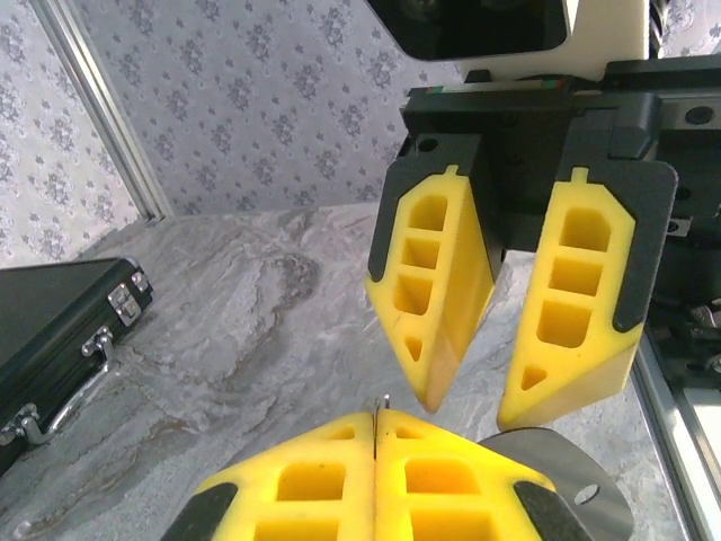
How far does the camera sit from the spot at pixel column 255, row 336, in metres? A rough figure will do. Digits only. 0.44
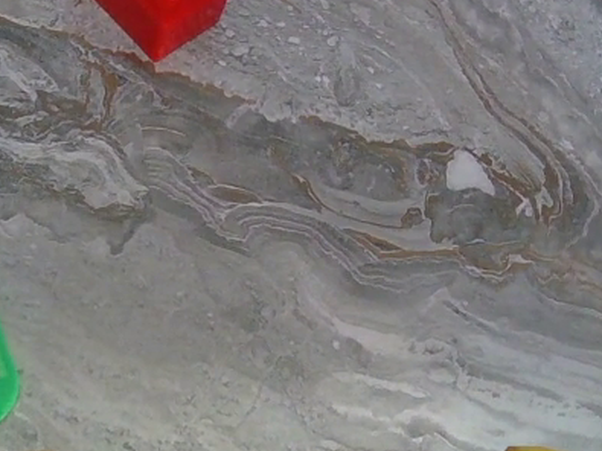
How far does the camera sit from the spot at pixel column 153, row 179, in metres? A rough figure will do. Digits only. 0.18
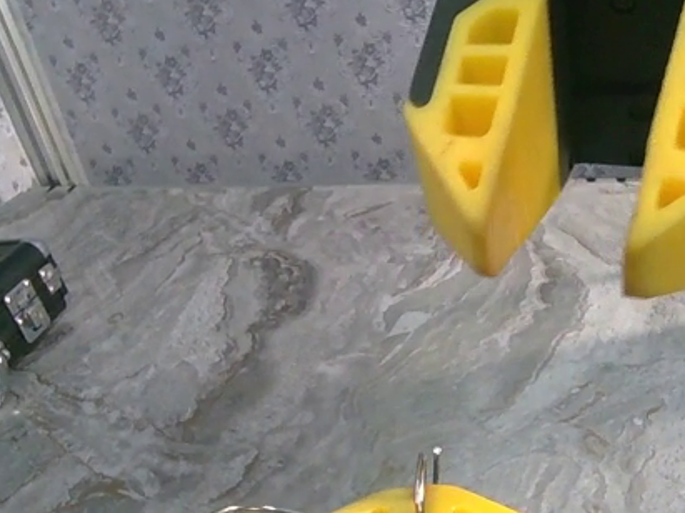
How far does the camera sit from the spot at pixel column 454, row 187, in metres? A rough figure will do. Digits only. 0.13
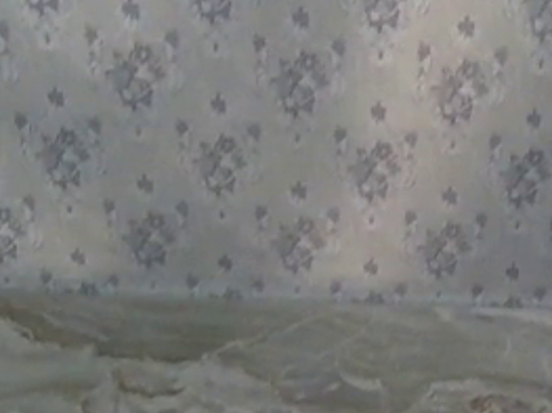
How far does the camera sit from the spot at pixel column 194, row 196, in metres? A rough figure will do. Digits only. 0.65
